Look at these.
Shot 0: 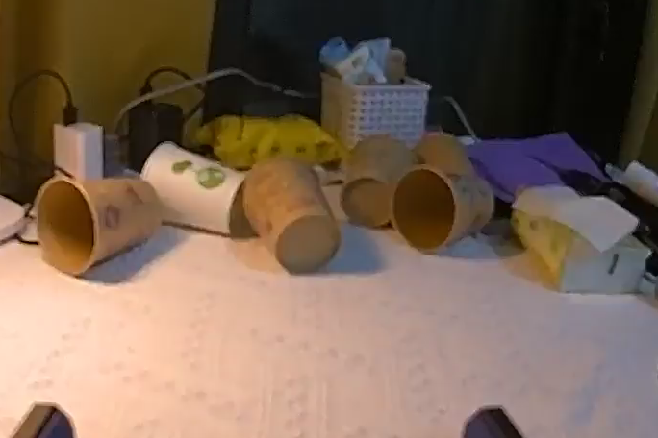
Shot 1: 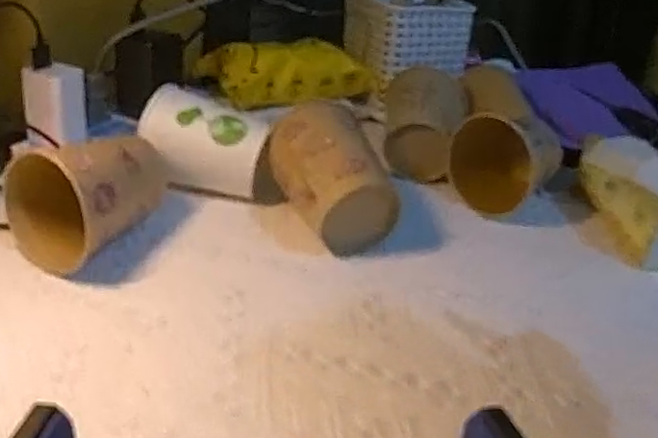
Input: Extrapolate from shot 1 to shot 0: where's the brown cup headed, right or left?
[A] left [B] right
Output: [A]
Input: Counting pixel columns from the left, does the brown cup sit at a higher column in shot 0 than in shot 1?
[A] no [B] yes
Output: [A]
